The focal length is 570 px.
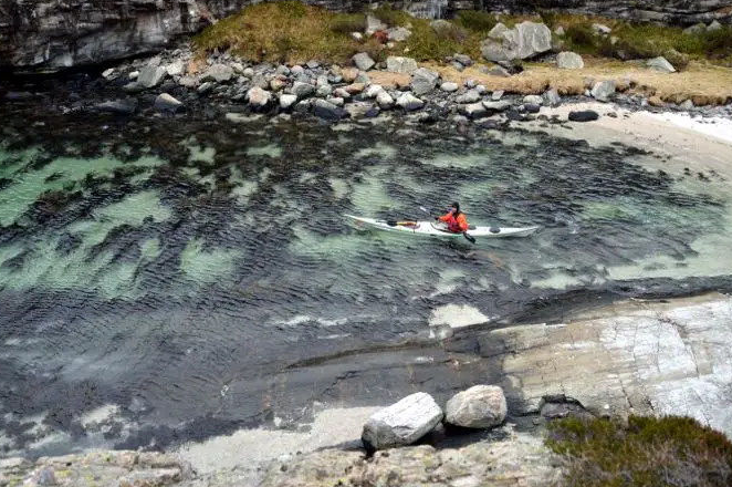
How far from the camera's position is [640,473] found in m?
8.78

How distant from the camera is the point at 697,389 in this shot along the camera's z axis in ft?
41.8

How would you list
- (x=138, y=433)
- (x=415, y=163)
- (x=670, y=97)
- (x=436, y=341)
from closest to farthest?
(x=138, y=433) → (x=436, y=341) → (x=415, y=163) → (x=670, y=97)

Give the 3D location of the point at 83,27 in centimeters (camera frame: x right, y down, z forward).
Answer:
(-1697, -1299, 3439)

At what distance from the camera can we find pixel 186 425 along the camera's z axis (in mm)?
13476

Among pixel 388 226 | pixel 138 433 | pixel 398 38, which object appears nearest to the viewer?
pixel 138 433

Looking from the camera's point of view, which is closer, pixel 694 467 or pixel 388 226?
pixel 694 467

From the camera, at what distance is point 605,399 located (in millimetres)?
13176

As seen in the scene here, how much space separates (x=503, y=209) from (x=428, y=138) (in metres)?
7.81

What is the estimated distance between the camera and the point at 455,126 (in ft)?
99.0

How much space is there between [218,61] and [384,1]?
11968mm

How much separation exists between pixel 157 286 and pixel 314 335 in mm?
5667

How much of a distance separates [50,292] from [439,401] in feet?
41.0

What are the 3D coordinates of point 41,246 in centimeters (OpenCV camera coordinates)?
(-1135, 10, 1996)

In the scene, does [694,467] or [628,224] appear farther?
[628,224]

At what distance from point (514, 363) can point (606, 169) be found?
14.4 m

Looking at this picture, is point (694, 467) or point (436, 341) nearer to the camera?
point (694, 467)

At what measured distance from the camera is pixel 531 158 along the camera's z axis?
26561 mm

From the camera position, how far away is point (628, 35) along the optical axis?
37.2 m

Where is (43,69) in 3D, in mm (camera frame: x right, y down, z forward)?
(-19845, -10719, 35226)

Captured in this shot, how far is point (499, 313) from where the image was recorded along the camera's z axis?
662 inches

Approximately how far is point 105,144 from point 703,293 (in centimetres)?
2622

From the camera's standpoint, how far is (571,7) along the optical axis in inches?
1546
